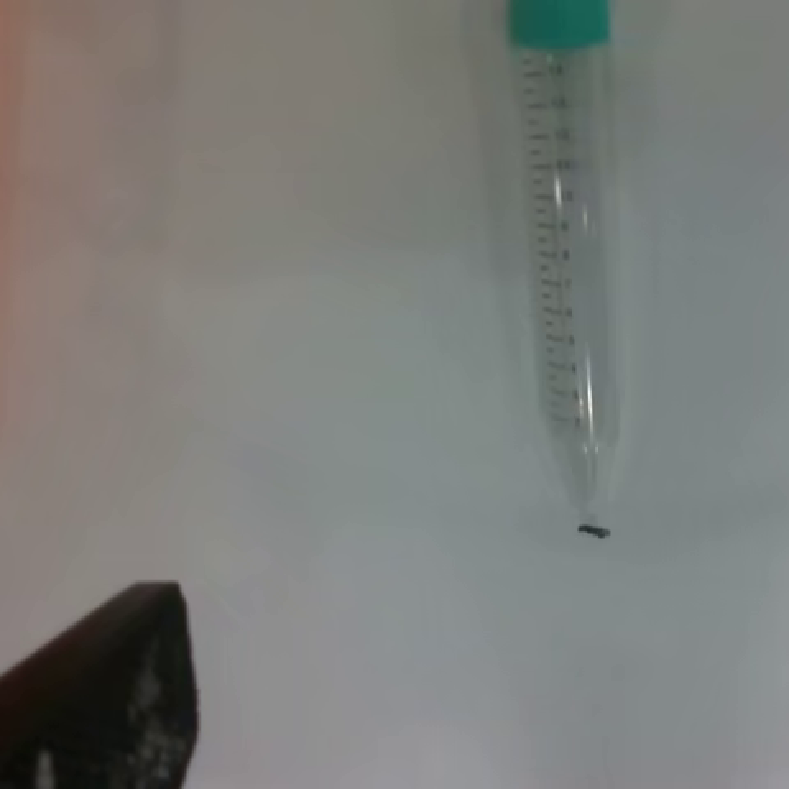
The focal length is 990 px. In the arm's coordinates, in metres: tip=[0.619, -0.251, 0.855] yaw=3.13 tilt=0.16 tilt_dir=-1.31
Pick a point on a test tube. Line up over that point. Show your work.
Test tube: pixel (567, 247)
Where the gripper would land: (555, 400)
Error right in the image ~ 0.004 m
Error up in the image ~ 0.038 m
Image right, in the arm's axes = (cos(yaw), sin(yaw)) = (cos(3.13), sin(3.13)) = (-1.000, 0.012)
Image up, in the arm's axes = (-sin(yaw), cos(yaw)) = (-0.012, -1.000)
Move = error right * image right + error up * image up = 0.004 * (-1.000, 0.012) + 0.038 * (-0.012, -1.000) = (-0.004, -0.038) m
New position = tip + move = (0.619, -0.251) + (-0.004, -0.038) = (0.615, -0.289) m
Length of the move = sqrt((-0.004)**2 + (-0.038)**2) = 0.038 m
Lined up before the move (within 0.02 m)? 0.038 >= 0.02, so no
